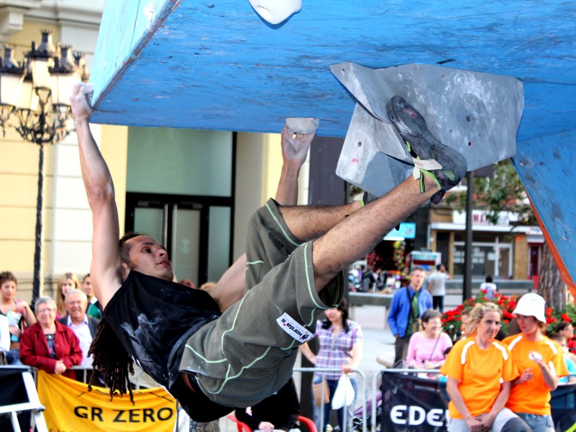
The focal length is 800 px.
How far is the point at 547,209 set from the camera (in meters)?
2.94

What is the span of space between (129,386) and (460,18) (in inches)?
105

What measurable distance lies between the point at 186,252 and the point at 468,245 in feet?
18.8

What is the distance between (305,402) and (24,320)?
3.30m

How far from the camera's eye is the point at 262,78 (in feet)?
7.26

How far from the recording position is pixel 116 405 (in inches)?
289

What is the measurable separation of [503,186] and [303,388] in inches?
693

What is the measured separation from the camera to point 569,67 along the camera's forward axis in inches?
80.3

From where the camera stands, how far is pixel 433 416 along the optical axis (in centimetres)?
748

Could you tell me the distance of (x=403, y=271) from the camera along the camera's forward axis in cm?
3970

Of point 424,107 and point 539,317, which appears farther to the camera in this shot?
point 539,317

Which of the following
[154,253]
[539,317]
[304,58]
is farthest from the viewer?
[539,317]

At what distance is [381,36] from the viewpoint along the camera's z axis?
1839mm

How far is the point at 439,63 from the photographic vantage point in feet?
7.01

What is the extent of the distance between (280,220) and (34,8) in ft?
36.5

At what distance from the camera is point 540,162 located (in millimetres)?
2889

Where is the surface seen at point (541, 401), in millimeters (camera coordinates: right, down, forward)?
(2130, 1560, 6728)

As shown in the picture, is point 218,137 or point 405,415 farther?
point 218,137

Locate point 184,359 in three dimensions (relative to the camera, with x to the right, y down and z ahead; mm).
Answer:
(-353, 491, 2729)

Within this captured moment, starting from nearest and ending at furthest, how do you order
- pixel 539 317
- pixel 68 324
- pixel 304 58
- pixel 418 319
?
1. pixel 304 58
2. pixel 539 317
3. pixel 68 324
4. pixel 418 319

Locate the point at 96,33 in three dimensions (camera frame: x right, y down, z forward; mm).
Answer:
(-3139, -2991, 13004)

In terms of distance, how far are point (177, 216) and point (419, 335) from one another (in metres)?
7.32

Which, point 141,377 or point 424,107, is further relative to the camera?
point 141,377
